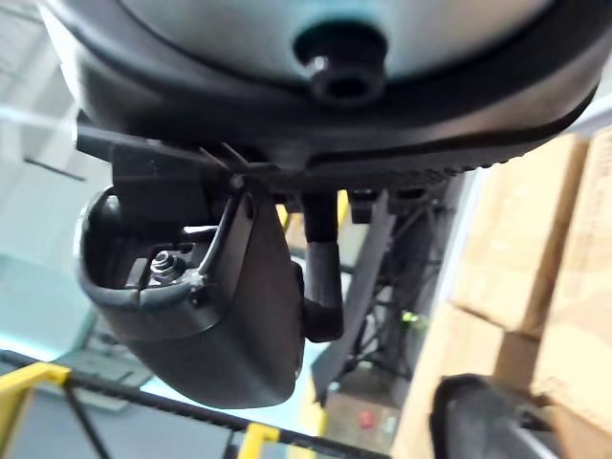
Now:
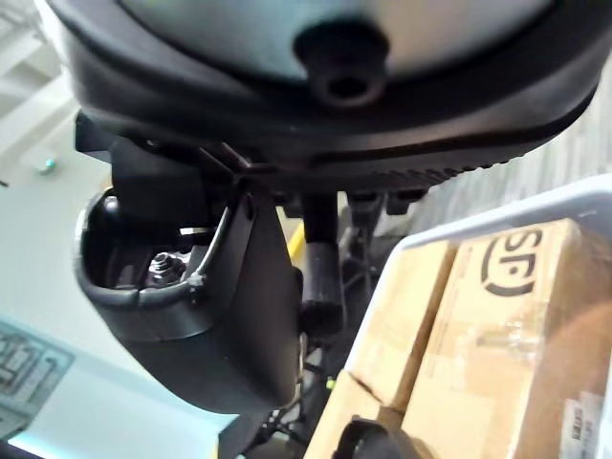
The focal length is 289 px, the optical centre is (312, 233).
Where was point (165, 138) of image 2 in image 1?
on the gripper
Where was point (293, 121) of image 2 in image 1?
on the gripper
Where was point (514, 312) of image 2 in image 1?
out of view
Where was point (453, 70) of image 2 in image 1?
on the gripper
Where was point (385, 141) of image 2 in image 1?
on the gripper
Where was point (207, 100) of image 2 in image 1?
on the gripper
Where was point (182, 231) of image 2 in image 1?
moved
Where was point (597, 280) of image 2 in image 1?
out of view
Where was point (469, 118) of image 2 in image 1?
on the gripper
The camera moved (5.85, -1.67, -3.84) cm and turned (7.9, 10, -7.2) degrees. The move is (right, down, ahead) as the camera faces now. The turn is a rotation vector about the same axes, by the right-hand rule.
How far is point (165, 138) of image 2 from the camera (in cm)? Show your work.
In image 1: it moves with the camera, so can't triangulate
Depth ≈ 5.4 cm
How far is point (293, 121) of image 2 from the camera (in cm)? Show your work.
In image 1: it moves with the camera, so can't triangulate
Depth ≈ 5.1 cm
